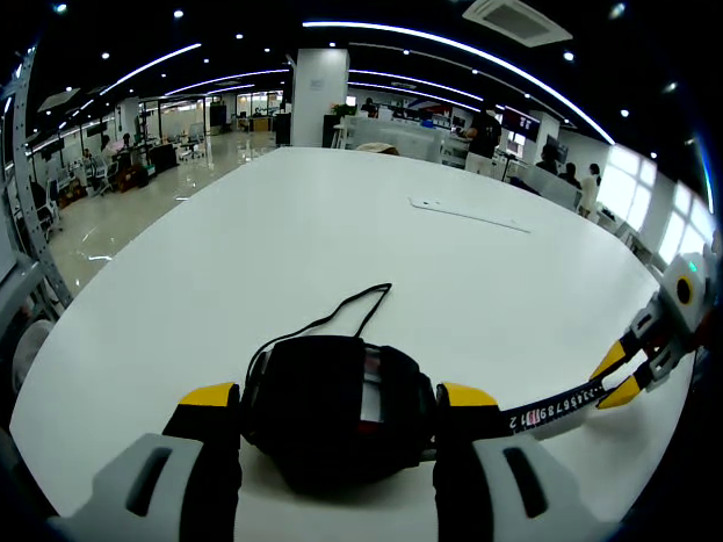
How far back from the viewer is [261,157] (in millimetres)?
709

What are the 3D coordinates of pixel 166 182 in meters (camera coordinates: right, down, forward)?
(-3.007, -1.411, 2.755)

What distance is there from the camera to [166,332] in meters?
0.156

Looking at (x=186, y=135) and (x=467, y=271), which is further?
(x=186, y=135)

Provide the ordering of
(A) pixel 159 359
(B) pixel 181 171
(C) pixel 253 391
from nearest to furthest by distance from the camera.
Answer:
(C) pixel 253 391 → (A) pixel 159 359 → (B) pixel 181 171

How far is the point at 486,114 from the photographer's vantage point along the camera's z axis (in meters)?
2.283

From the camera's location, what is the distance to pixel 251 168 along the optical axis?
57.8 cm

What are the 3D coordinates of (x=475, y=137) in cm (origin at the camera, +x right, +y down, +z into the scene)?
(142.9, -164.9, 248.8)

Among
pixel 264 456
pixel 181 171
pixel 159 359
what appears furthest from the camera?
pixel 181 171

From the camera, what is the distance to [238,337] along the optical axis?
17.1cm

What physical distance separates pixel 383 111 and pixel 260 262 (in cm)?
564.0

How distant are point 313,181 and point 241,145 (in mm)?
5215

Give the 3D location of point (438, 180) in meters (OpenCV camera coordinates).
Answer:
(0.230, -0.269, 0.673)

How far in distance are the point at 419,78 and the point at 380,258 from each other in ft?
21.180

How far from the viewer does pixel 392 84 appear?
4728 mm

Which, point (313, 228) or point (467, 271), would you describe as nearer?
point (467, 271)

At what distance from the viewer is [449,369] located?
0.174m

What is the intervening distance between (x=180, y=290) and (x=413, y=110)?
6.407 metres

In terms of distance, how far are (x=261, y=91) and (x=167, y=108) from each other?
2.409 m

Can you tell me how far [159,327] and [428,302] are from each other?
0.255 metres

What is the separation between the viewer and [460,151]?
111.12 inches

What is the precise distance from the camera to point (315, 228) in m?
0.327

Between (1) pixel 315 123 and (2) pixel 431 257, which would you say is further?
(1) pixel 315 123
